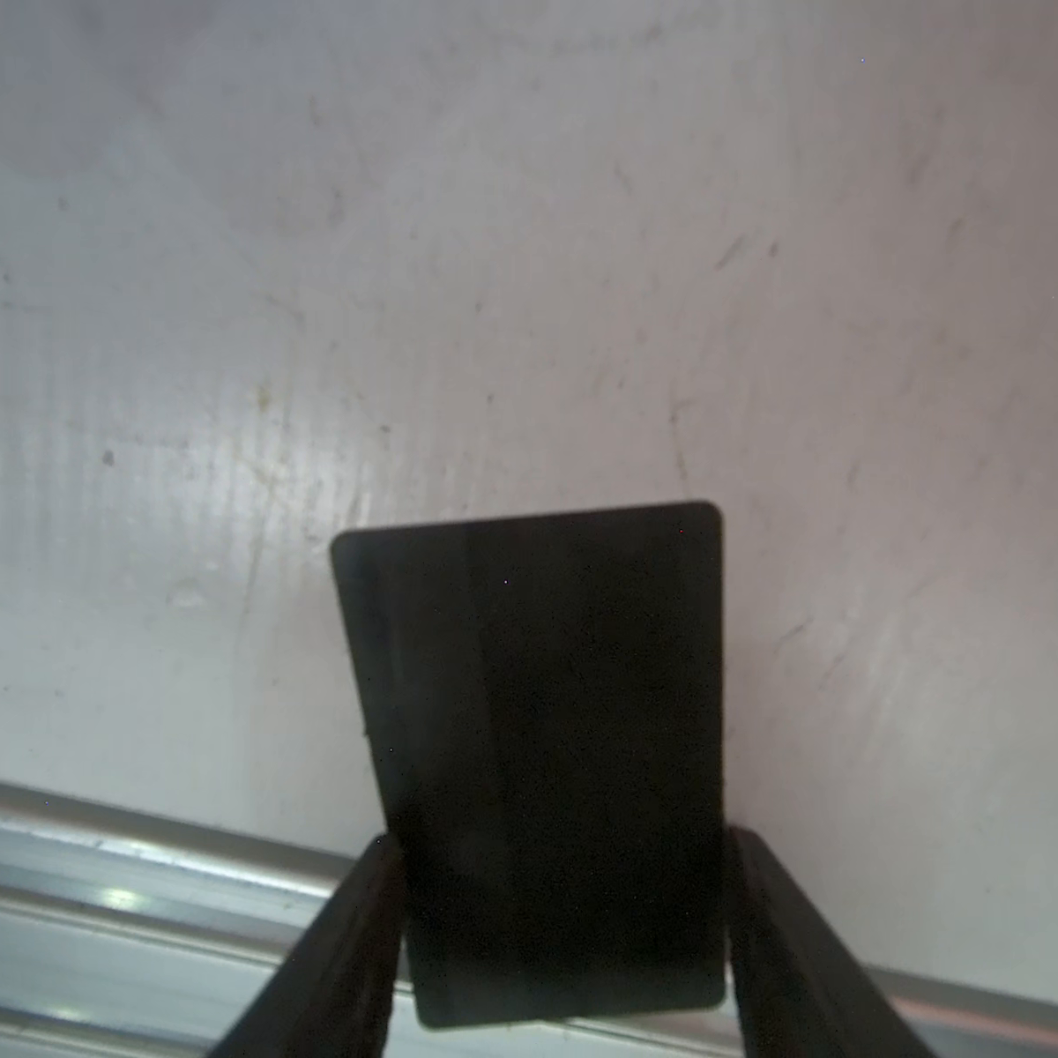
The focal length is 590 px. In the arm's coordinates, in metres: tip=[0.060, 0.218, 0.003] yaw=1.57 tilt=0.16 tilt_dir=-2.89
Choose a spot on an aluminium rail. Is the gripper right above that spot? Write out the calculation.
Aluminium rail: at (16, 880)
Going straight down, the gripper lands at: (547, 864)
Gap right in the image ~ -0.090 m
Gap up in the image ~ -0.007 m
Image right, in the arm's axes = (cos(yaw), sin(yaw)) = (cos(1.57), sin(1.57)) = (0.001, 1.000)
Image up, in the arm's axes = (-sin(yaw), cos(yaw)) = (-1.000, 0.001)
Move = gap right * image right + gap up * image up = -0.090 * (0.001, 1.000) + (-0.007) * (-1.000, 0.001) = (0.007, -0.090) m
New position = tip + move = (0.060, 0.218) + (0.007, -0.090) = (0.067, 0.128) m
Distance to move = sqrt(0.007**2 + (-0.090)**2) = 0.090 m
Lined up (within 0.02 m)? 0.090 >= 0.02, so no
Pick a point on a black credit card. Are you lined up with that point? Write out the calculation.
Black credit card: at (538, 715)
Going straight down, the gripper lands at: (547, 864)
Gap right in the image ~ -0.001 m
Gap up in the image ~ 0.028 m
Image right, in the arm's axes = (cos(yaw), sin(yaw)) = (cos(1.57), sin(1.57)) = (0.001, 1.000)
Image up, in the arm's axes = (-sin(yaw), cos(yaw)) = (-1.000, 0.001)
Move = gap right * image right + gap up * image up = -0.001 * (0.001, 1.000) + 0.028 * (-1.000, 0.001) = (-0.028, -0.001) m
New position = tip + move = (0.060, 0.218) + (-0.028, -0.001) = (0.032, 0.217) m
Distance to move = sqrt((-0.028)**2 + (-0.001)**2) = 0.028 m
Lined up (within 0.02 m)? 0.028 >= 0.02, so no
